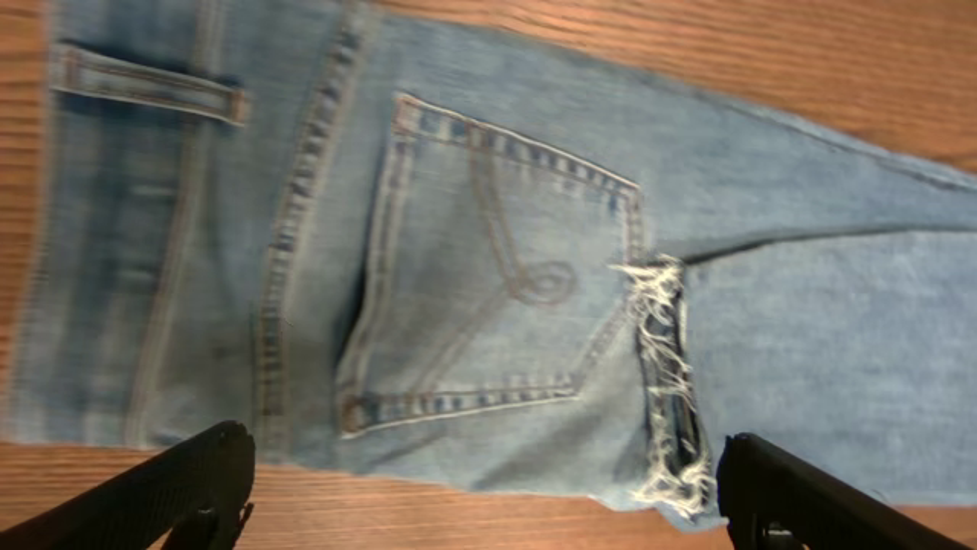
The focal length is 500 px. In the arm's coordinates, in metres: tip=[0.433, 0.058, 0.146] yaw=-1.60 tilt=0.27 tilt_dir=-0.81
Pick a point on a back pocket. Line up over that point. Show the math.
Back pocket: pixel (507, 222)
Where the gripper would land: (427, 266)
Offset right in the image ≈ 0.039 m
Offset up in the image ≈ 0.020 m
Image right, in the arm's axes = (cos(yaw), sin(yaw)) = (cos(-1.60), sin(-1.60)) = (-0.029, -1.000)
Image up, in the arm's axes = (-sin(yaw), cos(yaw)) = (1.000, -0.029)
Move = offset right × image right + offset up × image up = 0.039 × (-0.029, -1.000) + 0.020 × (1.000, -0.029) = (0.019, -0.040) m
Goal = tip + move = (0.433, 0.058) + (0.019, -0.040) = (0.452, 0.018) m
Distance to move = √(0.019² + (-0.040)²) = 0.044 m
Lined up before the move (within 0.02 m)? 0.044 ≥ 0.02, so no
